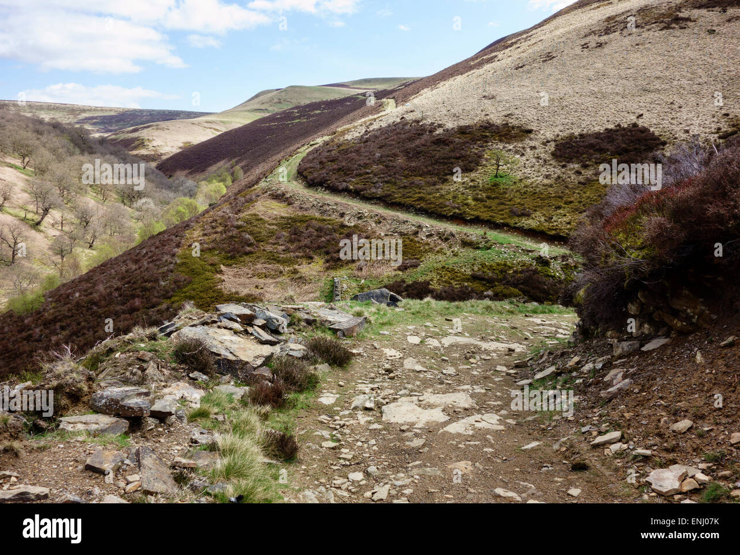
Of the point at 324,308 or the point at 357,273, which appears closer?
the point at 324,308

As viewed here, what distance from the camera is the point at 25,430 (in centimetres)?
483

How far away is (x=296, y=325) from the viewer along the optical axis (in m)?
11.4

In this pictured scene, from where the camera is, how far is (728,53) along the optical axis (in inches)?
1687

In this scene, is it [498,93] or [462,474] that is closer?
[462,474]

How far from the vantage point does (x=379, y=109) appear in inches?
2960

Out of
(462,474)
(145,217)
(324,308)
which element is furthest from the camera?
(145,217)

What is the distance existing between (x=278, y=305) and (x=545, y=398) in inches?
342

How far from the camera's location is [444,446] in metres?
6.18

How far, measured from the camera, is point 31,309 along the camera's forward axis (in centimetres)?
3601

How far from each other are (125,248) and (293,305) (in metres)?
53.7

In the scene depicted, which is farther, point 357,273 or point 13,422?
point 357,273

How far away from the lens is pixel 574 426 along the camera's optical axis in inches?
245

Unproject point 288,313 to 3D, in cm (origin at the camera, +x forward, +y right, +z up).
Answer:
(1202, -258, -113)

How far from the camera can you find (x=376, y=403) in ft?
26.0

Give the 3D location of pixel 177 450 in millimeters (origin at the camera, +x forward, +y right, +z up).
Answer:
(5116, -2604, -2340)

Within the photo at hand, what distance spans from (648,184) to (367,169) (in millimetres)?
39877

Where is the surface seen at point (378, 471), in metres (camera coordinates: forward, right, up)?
(5.60, 0.13, -2.87)

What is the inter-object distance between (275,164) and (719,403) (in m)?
64.7

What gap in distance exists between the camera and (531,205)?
34.2 metres

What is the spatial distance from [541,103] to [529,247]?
32004mm

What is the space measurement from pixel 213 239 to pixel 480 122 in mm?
37211

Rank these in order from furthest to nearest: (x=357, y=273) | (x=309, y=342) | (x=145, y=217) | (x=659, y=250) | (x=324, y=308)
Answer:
(x=145, y=217) → (x=357, y=273) → (x=324, y=308) → (x=309, y=342) → (x=659, y=250)
